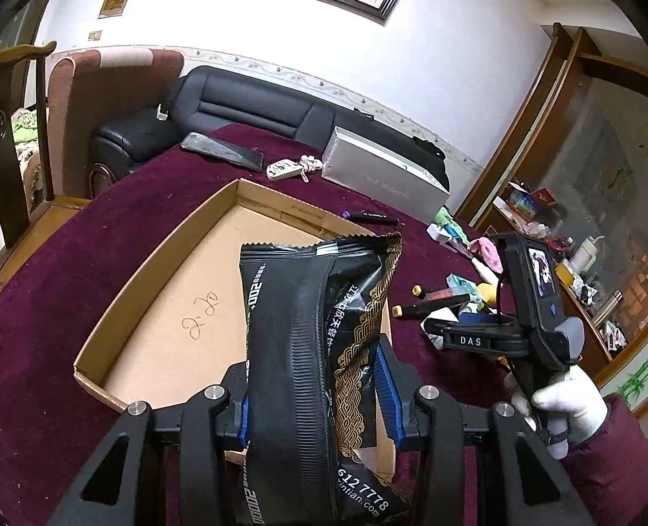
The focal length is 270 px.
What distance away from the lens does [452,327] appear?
231mm

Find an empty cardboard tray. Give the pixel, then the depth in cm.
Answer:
(179,311), 18.7 cm

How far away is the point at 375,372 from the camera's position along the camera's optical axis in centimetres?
9.9

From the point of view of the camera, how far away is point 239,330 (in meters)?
0.198

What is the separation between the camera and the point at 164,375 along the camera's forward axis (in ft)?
0.472

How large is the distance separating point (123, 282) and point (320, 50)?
5.645 ft

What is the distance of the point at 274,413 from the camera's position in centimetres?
6.8

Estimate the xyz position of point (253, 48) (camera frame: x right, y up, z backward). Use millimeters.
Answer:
(-425, 1343, -1222)

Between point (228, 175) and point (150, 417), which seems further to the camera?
point (228, 175)

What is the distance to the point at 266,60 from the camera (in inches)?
50.58

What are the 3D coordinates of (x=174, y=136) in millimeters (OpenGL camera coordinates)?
(-787, 687, -1147)

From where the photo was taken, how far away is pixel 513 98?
131.9 centimetres

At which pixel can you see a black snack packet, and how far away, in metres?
(314,328), 0.081 metres

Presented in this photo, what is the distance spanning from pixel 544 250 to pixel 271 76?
5.654ft

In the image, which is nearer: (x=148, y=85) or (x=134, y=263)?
(x=134, y=263)

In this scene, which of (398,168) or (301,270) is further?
(398,168)

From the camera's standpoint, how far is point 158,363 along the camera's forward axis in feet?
0.484

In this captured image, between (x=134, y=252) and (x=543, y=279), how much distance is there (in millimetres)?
360

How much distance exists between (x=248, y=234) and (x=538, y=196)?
58.09 inches
